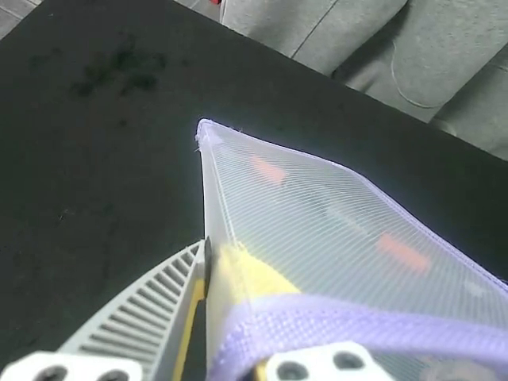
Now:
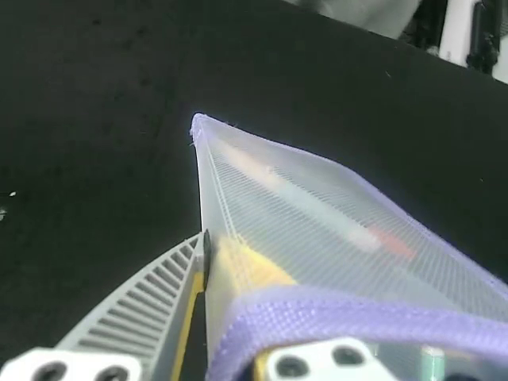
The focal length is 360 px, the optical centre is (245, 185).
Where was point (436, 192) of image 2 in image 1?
out of view
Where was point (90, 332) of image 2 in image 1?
on the gripper
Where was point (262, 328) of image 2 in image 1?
moved
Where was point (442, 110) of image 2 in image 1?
out of view
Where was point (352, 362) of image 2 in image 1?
on the gripper
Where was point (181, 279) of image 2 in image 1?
on the gripper
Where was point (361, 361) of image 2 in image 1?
on the gripper
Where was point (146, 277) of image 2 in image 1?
on the gripper
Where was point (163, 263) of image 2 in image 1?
on the gripper
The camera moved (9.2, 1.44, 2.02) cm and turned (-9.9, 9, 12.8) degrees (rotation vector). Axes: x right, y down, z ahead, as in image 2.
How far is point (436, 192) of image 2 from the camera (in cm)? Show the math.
Same point in image 1: out of view, so can't triangulate
Depth ≈ 35.4 cm
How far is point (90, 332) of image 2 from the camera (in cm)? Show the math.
Same point in image 1: it moves with the camera, so can't triangulate
Depth ≈ 8.3 cm
